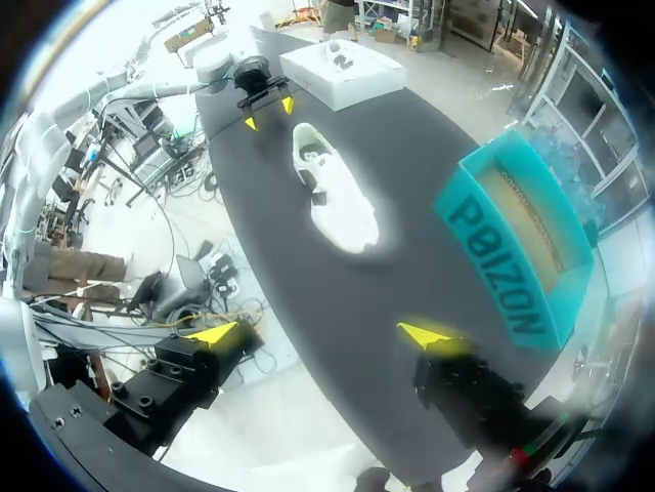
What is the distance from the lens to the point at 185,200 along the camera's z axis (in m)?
1.511

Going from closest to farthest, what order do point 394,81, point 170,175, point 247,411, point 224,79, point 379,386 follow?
point 379,386 < point 224,79 < point 394,81 < point 247,411 < point 170,175

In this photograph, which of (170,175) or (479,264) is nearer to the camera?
(479,264)

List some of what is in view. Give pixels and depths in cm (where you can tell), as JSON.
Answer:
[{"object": "sneaker", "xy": [332, 196], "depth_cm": 37.0}, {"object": "shoebox", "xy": [523, 246]}]

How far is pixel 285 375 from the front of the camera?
1.037 meters

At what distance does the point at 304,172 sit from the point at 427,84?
2363mm

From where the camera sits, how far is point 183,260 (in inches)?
41.05

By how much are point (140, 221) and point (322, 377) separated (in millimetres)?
2182

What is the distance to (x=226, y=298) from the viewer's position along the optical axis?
1094 mm

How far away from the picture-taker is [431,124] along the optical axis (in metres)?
0.499

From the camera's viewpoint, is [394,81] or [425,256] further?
[394,81]

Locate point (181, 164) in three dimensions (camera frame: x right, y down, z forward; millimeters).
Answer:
(-1290, -781, 1600)

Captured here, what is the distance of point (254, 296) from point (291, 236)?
2.470 feet

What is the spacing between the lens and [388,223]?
17.07 inches

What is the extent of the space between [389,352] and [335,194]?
310mm

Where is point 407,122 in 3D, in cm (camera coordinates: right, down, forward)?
(25.1, -36.2, 50.9)

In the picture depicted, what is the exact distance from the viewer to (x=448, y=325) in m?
0.359

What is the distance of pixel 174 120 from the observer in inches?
70.89
